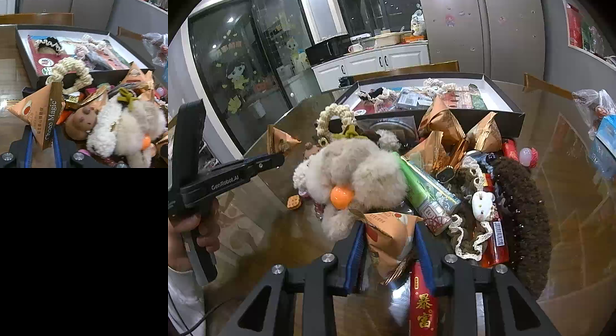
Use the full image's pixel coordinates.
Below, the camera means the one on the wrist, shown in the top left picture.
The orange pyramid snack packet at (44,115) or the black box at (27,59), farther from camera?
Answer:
Comparing how far the orange pyramid snack packet at (44,115) and the black box at (27,59) are from the camera, the farther is the black box.
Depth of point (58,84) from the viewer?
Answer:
The picture puts point (58,84) at a depth of 102 mm.
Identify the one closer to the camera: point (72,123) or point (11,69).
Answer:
Of point (11,69) and point (72,123), the one nearer the lens is point (72,123).
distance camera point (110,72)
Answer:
Point (110,72) lies at roughly 252 mm from the camera.
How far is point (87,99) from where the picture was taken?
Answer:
The distance from the camera to point (87,99) is 197 mm.
